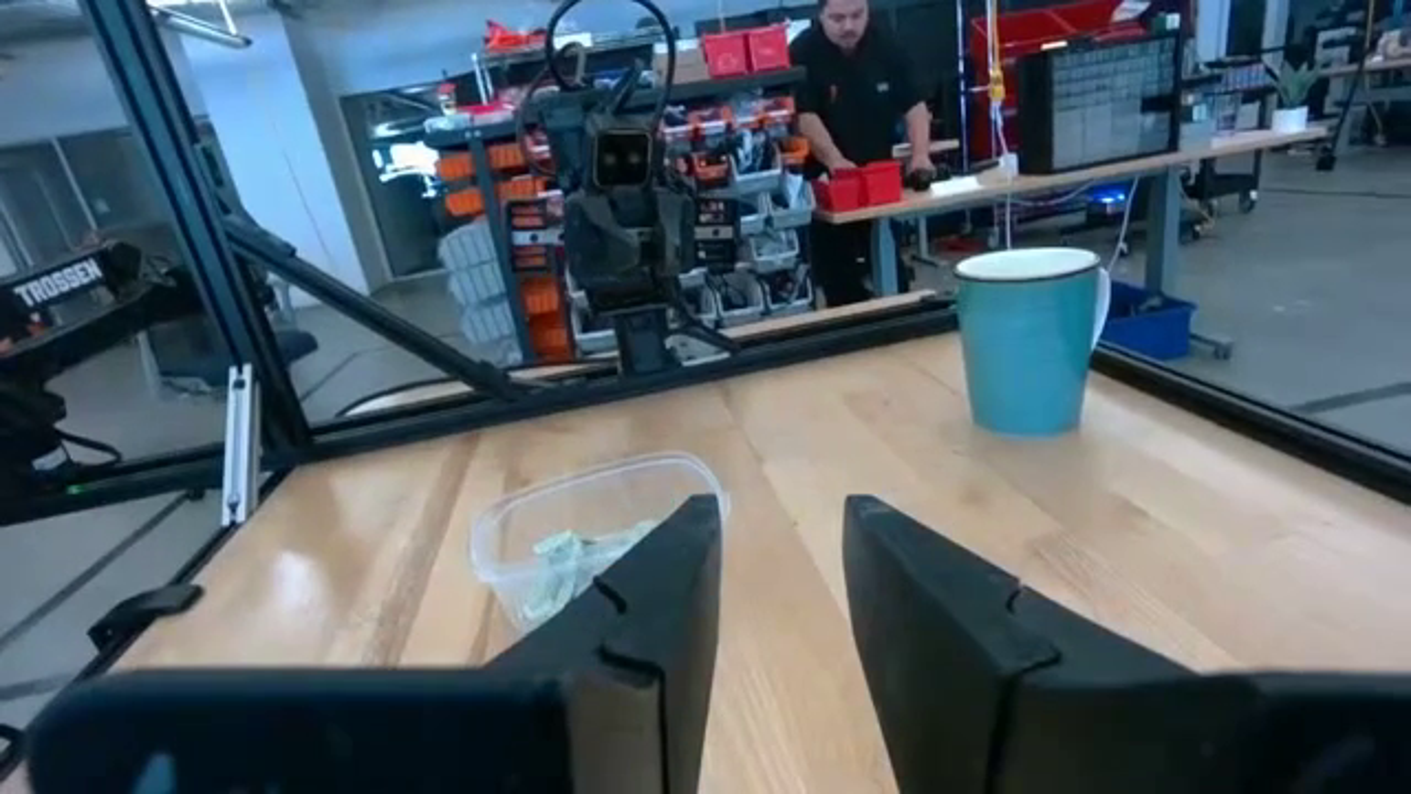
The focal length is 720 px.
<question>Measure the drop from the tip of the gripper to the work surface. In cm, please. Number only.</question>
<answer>18.8</answer>
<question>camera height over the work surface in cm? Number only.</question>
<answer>24.8</answer>
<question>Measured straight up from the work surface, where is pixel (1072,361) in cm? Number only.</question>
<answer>5.1</answer>
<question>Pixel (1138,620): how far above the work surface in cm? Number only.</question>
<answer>0.0</answer>
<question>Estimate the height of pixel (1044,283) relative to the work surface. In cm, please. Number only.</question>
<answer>10.9</answer>
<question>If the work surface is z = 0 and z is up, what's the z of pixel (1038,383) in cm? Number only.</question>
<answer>3.8</answer>
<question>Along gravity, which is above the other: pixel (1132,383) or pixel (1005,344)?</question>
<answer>pixel (1005,344)</answer>
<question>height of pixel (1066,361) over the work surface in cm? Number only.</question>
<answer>5.2</answer>
